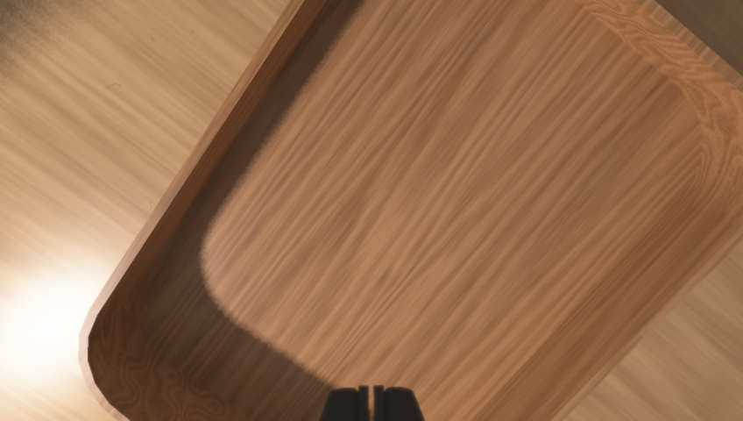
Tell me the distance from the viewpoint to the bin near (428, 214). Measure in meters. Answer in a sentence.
Measured from the camera, the bin near (428, 214) is 0.300 m away.

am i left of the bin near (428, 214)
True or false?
true

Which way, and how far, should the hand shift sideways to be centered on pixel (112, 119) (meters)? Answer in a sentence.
Seen from the wrist camera, pixel (112, 119) is offset from the fingertips by 0.138 m to the left.

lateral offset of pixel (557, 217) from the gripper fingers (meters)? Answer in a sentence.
The TCP must translate sideways to align with pixel (557, 217), by 0.104 m to the right.

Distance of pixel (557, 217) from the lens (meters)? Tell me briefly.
Pixel (557, 217) sits 0.298 m from the camera.

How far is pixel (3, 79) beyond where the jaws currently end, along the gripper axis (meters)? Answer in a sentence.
Ignoring sideways offset, pixel (3, 79) is ahead of the fingertips along the approach axis by 0.202 m.

